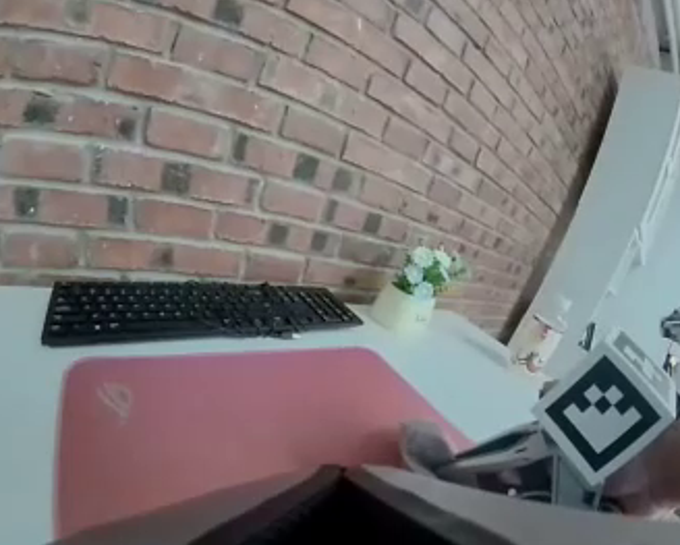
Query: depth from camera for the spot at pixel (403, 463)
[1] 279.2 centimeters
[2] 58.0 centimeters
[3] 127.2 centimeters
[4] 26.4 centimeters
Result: 4
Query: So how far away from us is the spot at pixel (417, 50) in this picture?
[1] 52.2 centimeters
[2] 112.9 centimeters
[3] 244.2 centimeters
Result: 1
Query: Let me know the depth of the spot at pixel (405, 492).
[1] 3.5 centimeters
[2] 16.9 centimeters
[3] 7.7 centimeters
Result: 3
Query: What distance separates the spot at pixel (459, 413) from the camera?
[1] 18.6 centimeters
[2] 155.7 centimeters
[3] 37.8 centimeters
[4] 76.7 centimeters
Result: 3
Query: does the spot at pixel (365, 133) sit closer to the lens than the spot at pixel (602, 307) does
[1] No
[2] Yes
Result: 2
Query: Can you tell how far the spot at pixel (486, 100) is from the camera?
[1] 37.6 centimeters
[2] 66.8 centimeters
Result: 2
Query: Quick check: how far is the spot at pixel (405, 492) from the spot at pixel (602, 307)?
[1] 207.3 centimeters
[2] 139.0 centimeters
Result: 2
